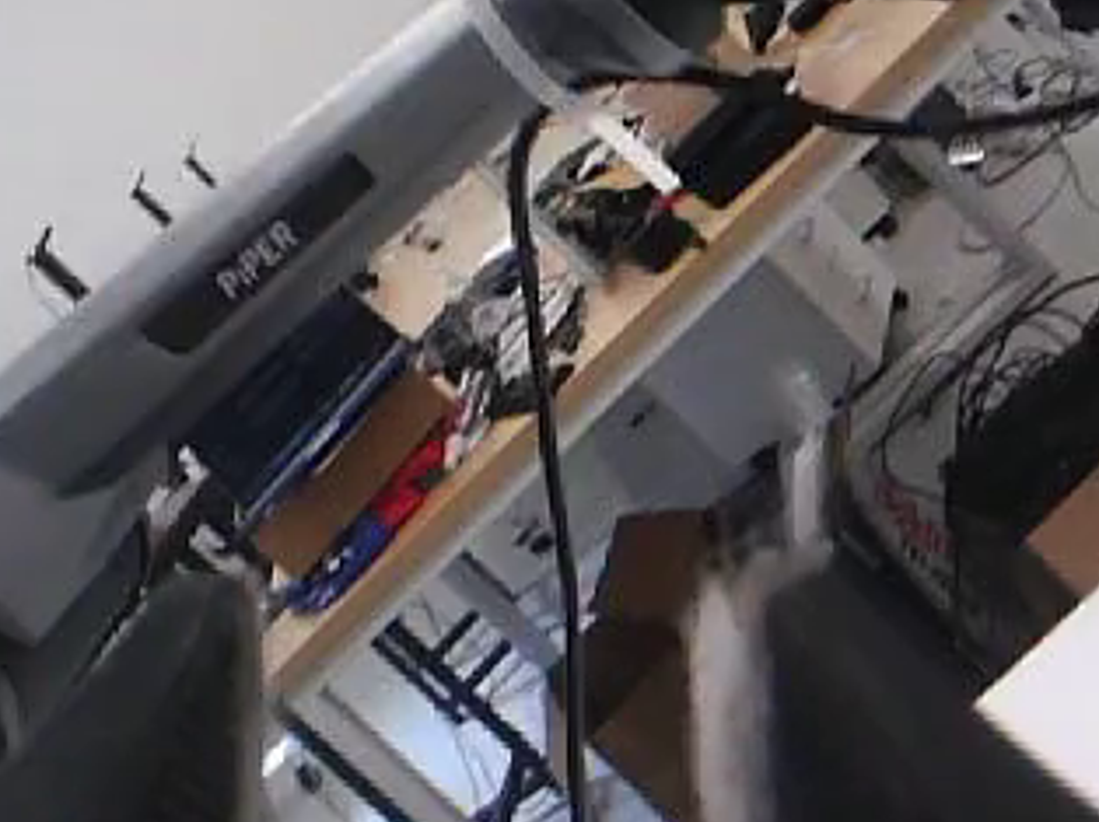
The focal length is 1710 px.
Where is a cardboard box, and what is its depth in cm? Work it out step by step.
Location: (659, 554)
Endpoints: (644, 797), (651, 511)
Size in pixels = sqrt((651 - 644)**2 + (797 - 511)**2) = 286 px
Actual size ~ 40.4 cm
Distance = focal length * actual size / size in pixels = 1710 * 40.4 / 286 = 241.6 cm
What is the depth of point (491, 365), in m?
2.14
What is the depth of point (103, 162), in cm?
481.9
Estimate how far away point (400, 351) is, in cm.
208.1
